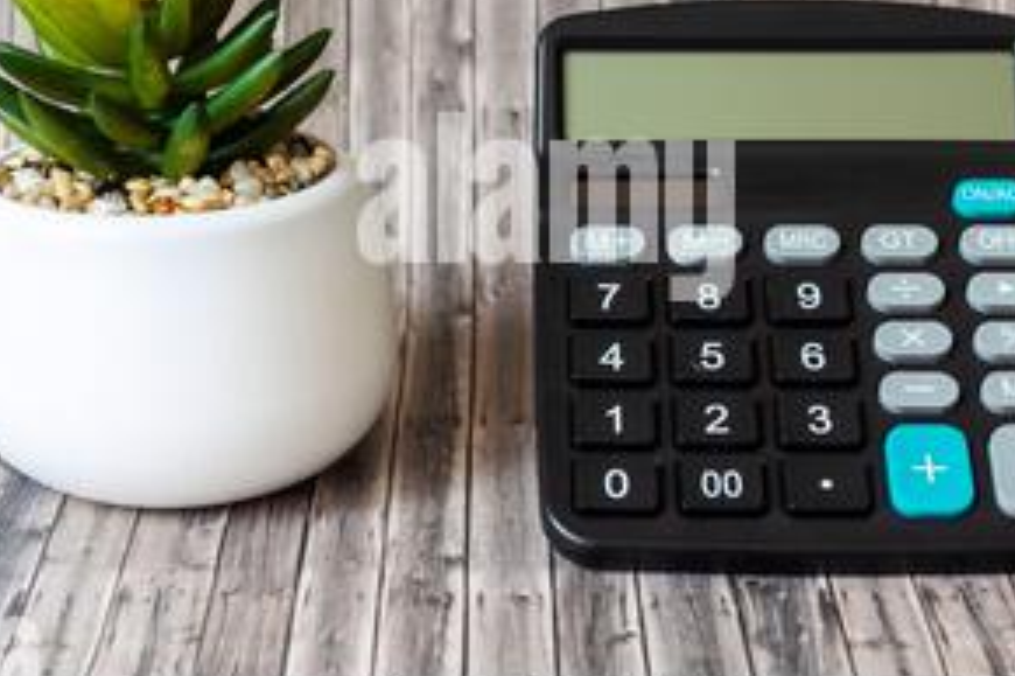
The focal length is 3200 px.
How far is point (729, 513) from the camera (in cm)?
67.2
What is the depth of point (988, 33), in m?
0.73
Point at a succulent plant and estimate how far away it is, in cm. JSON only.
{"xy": [145, 36], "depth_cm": 66.6}
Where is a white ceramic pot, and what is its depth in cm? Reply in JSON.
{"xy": [173, 345], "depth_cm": 66.6}
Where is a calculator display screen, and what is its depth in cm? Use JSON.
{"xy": [792, 96], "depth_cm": 73.3}
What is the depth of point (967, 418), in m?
0.69
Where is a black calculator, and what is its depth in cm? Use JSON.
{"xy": [810, 295], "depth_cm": 70.3}
